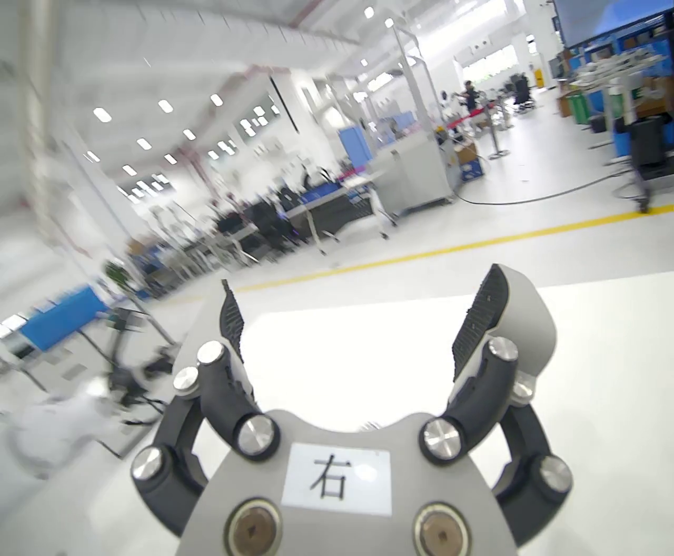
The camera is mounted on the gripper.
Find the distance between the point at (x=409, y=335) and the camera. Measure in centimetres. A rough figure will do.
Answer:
Maybe 46 centimetres.
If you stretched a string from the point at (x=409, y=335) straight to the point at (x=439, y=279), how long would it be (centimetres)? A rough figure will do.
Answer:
~151 centimetres
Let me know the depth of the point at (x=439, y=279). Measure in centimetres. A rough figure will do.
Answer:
Somewhere near 184 centimetres.
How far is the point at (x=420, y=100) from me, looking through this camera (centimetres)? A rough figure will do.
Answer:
That's 285 centimetres.
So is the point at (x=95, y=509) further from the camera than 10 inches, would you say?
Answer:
yes
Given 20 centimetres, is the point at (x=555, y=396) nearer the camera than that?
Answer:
no
